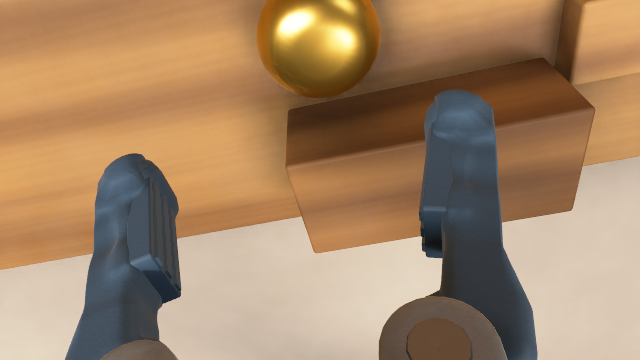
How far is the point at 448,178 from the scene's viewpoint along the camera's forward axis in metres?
0.09

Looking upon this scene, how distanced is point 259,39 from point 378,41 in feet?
0.16

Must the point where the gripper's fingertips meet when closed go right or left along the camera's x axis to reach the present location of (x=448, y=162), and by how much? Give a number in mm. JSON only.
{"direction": "right", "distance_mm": 36}

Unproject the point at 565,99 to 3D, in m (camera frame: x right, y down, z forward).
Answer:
(0.103, -0.034, 0.181)

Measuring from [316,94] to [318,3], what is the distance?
0.04m

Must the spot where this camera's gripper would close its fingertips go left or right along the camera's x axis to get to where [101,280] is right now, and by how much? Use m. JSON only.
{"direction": "left", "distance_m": 0.038}

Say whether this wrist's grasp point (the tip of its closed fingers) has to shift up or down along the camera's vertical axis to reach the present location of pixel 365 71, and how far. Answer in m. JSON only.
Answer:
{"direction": "up", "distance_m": 0.038}

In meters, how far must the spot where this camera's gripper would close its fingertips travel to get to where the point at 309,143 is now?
0.07

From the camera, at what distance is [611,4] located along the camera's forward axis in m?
0.18

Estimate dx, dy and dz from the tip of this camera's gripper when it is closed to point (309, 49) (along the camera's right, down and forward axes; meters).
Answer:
(0.003, -0.044, 0.047)

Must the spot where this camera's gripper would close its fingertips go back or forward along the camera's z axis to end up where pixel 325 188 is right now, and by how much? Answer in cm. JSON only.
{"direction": "forward", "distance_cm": 7.3}

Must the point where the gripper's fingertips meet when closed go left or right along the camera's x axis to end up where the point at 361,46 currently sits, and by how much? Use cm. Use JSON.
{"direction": "right", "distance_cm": 2.4}

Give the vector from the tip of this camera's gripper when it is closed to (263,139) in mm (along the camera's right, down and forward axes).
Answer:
(-24, -15, 114)

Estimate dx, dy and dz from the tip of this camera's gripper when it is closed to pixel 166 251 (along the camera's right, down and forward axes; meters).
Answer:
(-0.029, 0.024, -0.021)

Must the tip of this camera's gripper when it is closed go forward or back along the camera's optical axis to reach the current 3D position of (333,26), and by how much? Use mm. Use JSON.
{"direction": "forward", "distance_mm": 42}

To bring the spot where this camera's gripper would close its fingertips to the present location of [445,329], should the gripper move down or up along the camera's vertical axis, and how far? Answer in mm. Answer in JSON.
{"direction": "down", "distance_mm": 30}

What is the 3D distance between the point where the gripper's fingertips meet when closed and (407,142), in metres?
0.07

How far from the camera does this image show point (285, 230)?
0.32m

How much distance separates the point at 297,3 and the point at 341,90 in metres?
0.04

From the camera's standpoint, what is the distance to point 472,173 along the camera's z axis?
9.2 cm
